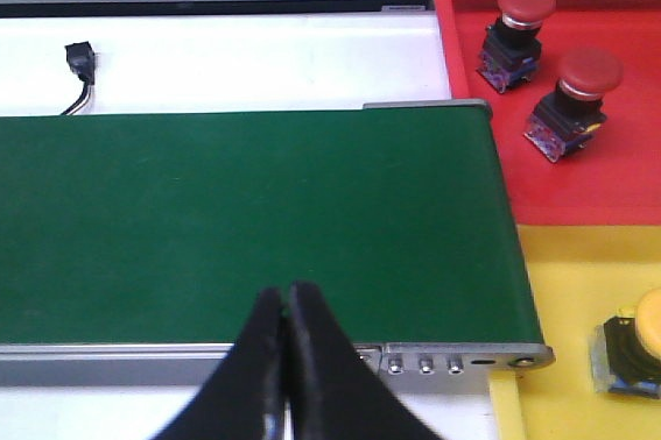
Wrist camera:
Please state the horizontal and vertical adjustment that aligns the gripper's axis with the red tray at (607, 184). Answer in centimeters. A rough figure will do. 22 cm right; 8 cm down
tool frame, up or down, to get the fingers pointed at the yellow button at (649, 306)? Down
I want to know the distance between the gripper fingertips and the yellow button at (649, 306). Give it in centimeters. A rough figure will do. Roughly 23 cm
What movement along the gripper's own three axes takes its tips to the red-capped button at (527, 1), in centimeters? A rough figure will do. 16 cm right; 4 cm up; 32 cm forward
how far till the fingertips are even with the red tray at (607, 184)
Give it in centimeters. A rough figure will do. Roughly 27 cm
